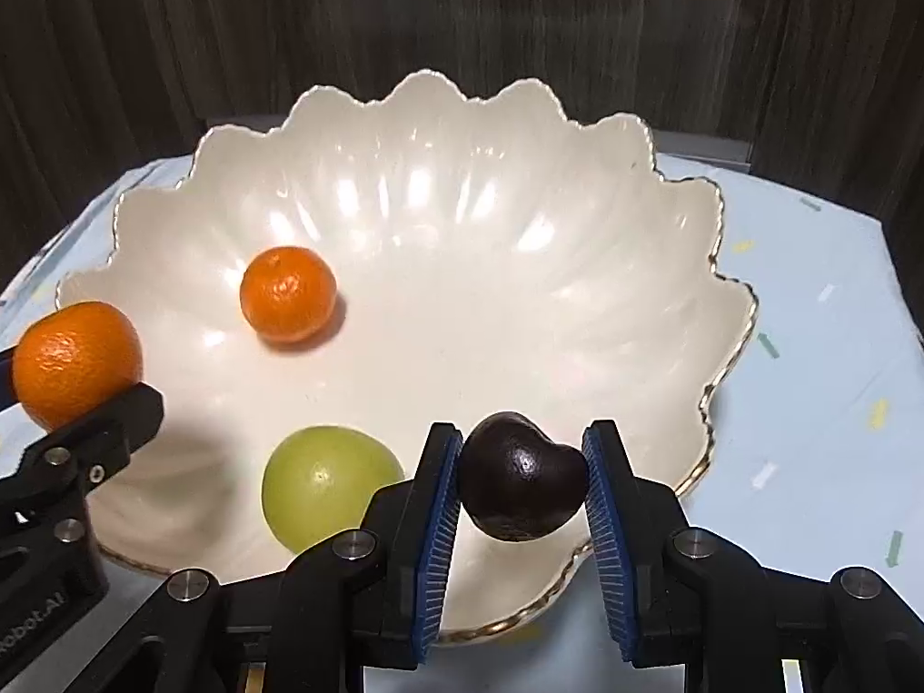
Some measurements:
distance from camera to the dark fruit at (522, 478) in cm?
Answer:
It's roughly 10.0 cm from the lens.
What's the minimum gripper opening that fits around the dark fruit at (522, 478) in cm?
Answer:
Best guess: 2.6 cm.
